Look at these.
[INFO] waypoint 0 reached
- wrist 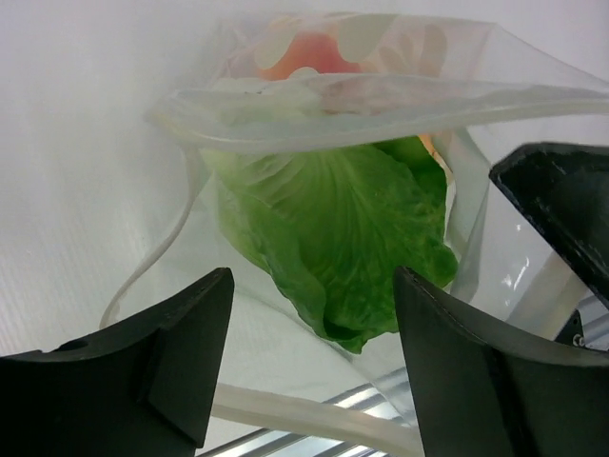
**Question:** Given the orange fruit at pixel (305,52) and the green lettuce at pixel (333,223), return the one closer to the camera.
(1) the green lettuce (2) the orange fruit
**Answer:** 1

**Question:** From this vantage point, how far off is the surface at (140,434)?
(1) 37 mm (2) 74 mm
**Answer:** 2

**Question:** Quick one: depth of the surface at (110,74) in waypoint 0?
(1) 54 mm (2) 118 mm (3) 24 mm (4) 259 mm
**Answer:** 4

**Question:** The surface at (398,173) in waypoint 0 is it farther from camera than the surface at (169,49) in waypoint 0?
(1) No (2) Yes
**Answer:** 1

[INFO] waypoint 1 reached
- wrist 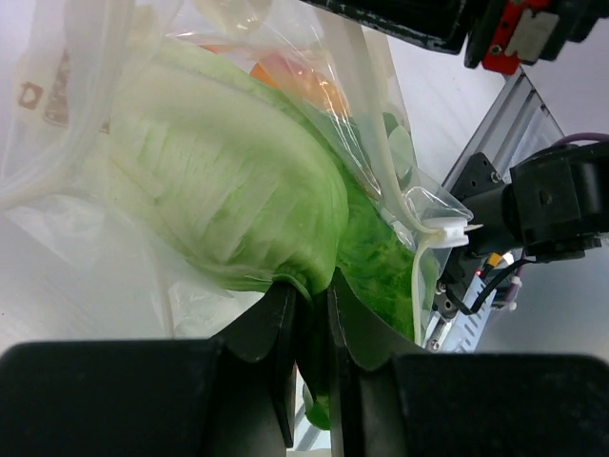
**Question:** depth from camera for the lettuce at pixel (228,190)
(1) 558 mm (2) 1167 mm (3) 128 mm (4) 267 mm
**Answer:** 3

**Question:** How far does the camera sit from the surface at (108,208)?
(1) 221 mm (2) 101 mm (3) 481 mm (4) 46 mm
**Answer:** 1

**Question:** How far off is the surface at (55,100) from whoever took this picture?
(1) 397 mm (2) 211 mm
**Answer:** 2

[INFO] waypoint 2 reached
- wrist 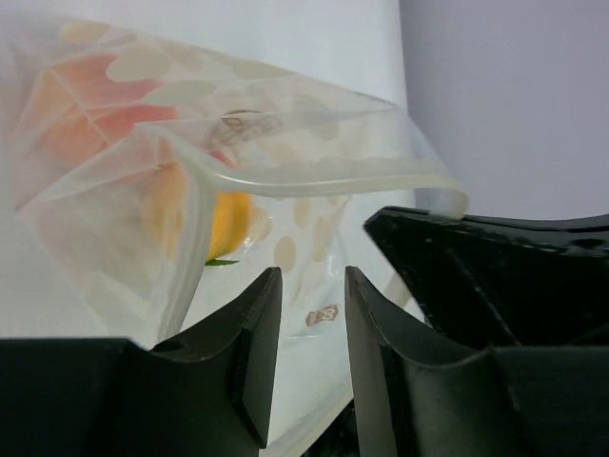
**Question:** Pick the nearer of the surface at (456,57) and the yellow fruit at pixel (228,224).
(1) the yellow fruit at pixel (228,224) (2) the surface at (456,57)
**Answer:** 1

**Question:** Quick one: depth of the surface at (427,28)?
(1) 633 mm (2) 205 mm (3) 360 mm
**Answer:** 1

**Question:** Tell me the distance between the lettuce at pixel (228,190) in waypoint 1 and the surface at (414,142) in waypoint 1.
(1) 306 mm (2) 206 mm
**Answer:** 1

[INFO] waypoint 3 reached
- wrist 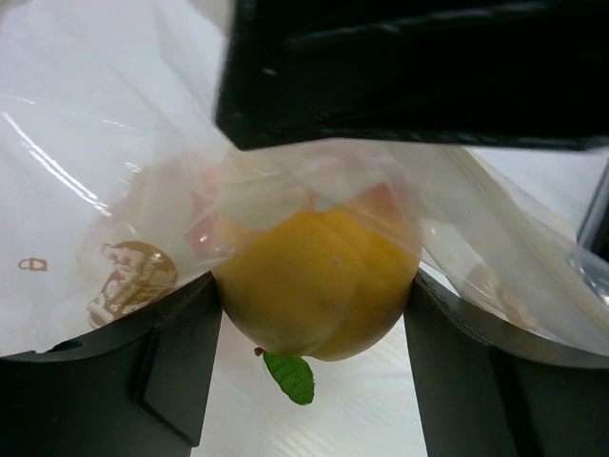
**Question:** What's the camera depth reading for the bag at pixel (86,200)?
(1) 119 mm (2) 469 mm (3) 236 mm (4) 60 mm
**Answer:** 3

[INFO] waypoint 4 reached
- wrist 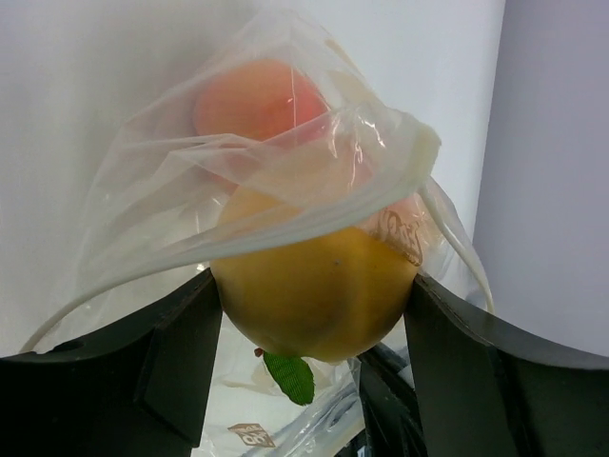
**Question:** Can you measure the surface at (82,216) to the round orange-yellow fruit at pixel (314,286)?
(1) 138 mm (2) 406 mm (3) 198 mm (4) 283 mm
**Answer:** 1

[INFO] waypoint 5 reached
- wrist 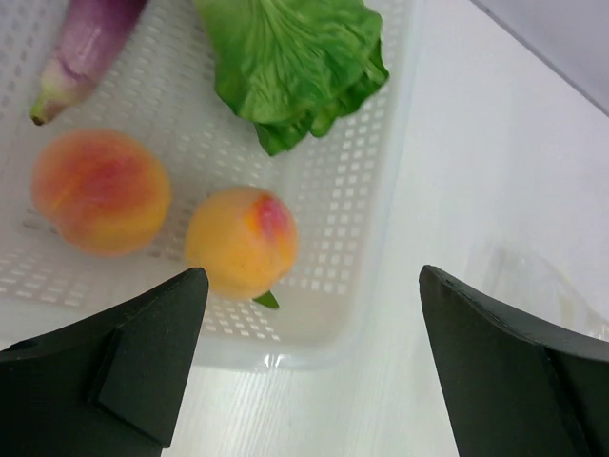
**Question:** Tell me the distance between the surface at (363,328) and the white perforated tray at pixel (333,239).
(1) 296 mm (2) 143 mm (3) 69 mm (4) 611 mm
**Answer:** 3

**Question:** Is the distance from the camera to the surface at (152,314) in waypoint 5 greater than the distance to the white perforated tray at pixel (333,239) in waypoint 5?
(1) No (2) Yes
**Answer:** 1

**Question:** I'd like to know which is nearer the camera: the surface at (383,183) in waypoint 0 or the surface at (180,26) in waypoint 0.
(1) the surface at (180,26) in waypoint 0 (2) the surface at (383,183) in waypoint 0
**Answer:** 2

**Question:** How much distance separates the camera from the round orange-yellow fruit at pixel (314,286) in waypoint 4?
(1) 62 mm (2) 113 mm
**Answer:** 2

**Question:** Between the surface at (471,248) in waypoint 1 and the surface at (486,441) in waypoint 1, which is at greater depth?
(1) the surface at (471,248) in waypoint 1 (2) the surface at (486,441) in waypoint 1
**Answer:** 1

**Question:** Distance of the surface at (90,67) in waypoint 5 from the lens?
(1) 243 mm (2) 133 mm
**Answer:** 1

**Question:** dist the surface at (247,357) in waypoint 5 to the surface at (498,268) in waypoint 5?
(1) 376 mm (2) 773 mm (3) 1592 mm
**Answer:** 1

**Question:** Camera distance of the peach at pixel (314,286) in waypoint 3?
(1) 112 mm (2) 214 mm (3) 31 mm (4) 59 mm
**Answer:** 1

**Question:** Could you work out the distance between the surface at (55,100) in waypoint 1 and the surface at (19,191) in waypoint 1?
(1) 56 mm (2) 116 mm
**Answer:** 1

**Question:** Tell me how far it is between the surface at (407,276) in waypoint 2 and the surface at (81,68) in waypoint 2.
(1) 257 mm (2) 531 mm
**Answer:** 1

